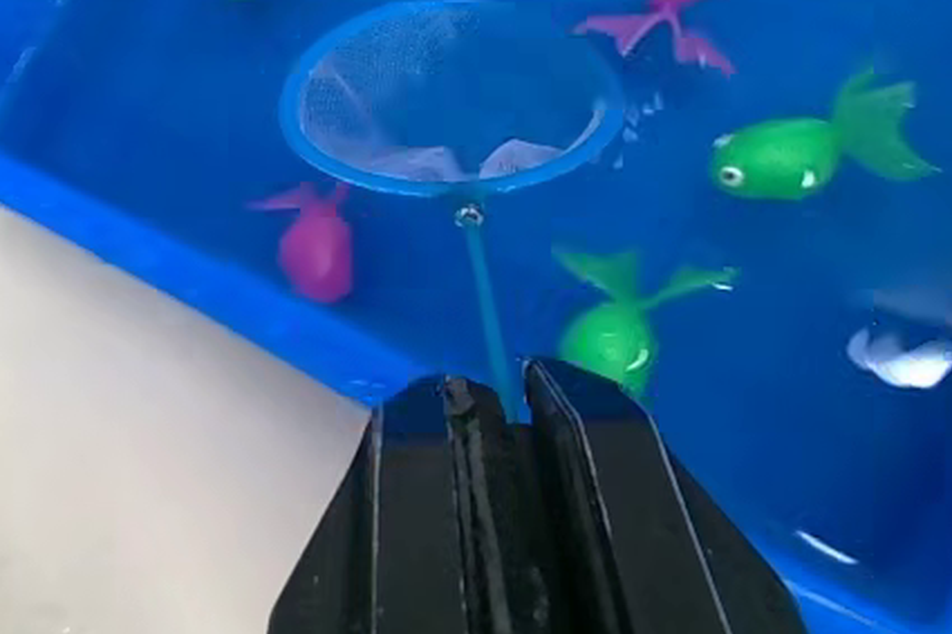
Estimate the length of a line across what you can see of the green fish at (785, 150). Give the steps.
Actual size ≈ 4.0 cm
Endpoints: (710, 169), (902, 121)
Apparent size = sqrt((902 - 710)^2 + (169 - 121)^2) = 198 px
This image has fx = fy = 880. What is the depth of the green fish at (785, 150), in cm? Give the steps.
Depth = focal length * actual size / apparent size = 880 * 4.0 / 198 = 17.8 cm
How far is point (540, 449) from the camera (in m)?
0.076
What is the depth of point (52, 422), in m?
0.248
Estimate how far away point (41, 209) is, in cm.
19.8
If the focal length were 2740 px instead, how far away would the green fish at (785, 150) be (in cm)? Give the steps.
Depth = focal length * actual size / apparent size = 2740 * 4.0 / 198 = 55.4 cm
